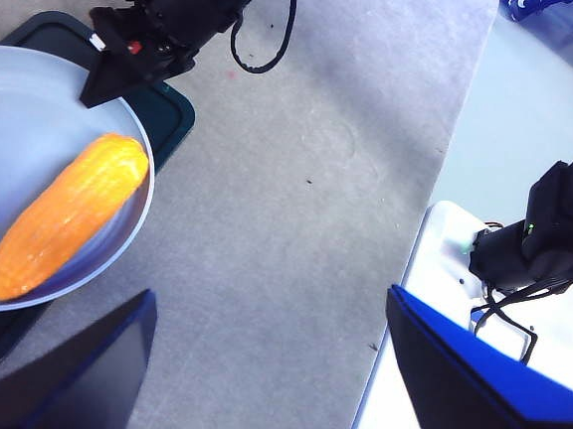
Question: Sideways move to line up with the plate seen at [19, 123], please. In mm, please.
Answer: 200 mm left.

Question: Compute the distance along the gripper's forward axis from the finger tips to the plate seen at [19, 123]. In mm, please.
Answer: Roughly 248 mm.

